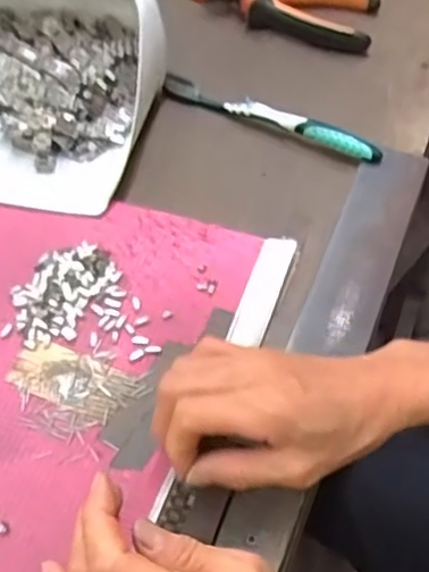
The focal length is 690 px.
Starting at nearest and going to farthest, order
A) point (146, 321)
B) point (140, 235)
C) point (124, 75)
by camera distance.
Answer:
point (146, 321) < point (140, 235) < point (124, 75)

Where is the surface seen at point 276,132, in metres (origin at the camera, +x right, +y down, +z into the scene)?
(0.051, -0.117, 0.560)

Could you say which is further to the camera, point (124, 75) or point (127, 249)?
point (124, 75)

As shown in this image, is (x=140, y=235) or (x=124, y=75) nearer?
(x=140, y=235)

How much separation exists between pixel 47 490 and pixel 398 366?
0.685ft

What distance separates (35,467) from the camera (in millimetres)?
397

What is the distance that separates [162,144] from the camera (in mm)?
572

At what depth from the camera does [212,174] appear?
551mm

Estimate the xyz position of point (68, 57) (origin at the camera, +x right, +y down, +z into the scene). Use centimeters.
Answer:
(-10.4, -16.3, 55.7)

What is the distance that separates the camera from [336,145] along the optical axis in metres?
0.54

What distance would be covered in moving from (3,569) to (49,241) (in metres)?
0.23

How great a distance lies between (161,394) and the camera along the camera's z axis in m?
0.35

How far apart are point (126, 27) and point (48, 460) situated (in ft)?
1.16

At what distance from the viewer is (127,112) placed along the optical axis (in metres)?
0.55

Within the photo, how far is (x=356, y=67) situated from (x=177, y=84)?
0.16m

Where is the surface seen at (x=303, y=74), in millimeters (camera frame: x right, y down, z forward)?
(81, -180, 631)

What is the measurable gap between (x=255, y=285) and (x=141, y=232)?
9.3 cm

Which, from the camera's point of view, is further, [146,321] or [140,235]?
[140,235]

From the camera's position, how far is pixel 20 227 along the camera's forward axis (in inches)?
20.03

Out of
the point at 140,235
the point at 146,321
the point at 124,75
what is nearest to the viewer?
the point at 146,321

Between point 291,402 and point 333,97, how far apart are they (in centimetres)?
37.0

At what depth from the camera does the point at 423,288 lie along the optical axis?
1.12 metres

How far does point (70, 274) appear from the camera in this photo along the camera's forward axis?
0.47m
